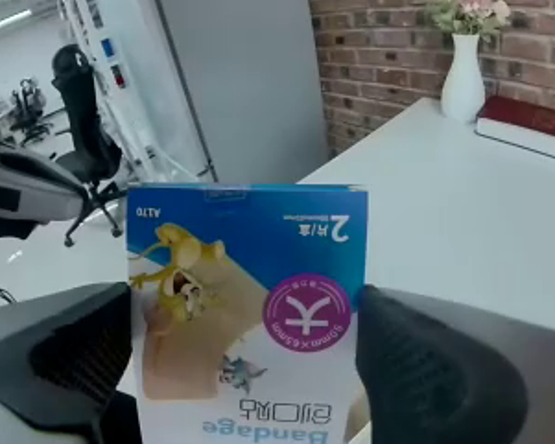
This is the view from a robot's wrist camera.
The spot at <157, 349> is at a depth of 95 mm.
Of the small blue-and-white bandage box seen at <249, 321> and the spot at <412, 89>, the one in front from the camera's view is the small blue-and-white bandage box seen at <249, 321>.
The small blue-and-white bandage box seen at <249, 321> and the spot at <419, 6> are 897 mm apart.
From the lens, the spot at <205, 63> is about 649 mm away.
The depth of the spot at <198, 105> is 698 mm.
